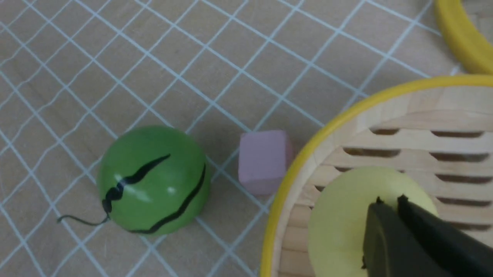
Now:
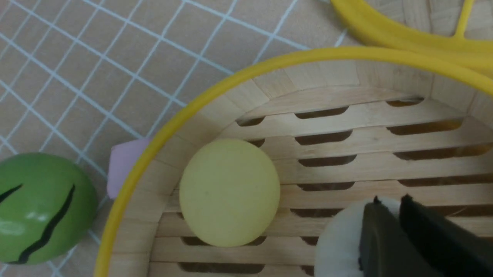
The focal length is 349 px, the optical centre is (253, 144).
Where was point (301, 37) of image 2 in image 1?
[419, 61]
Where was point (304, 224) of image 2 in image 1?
hidden
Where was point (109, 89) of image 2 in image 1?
[212, 78]
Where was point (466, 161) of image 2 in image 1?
out of view
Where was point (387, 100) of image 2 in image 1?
out of view
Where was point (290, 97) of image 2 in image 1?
[426, 116]
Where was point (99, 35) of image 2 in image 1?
[201, 25]
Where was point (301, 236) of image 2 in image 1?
hidden
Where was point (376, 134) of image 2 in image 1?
out of view
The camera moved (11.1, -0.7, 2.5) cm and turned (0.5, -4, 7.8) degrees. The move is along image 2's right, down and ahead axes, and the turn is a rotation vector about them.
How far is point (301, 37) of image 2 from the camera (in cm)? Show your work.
Same point in image 1: (419, 61)
Lens distortion: small
Corrected for the turn = (419, 61) rotated by (-0.5, 4, -7.8) degrees = (436, 37)
Disparity in x = 436 - 301 = 135 px
Pixels from centre = 436 - 253 = 183 px
Depth = (focal length × move right - pixels from centre × move ahead) / disparity = (349 × 11.1 - 183 × 2.5) / 135 = (3873.9 - 457.5) / 135 = 3416.4 / 135 = 25.3 cm
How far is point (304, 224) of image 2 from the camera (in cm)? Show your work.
Same point in image 1: hidden, so can't triangulate
Depth ≈ 19.4 cm
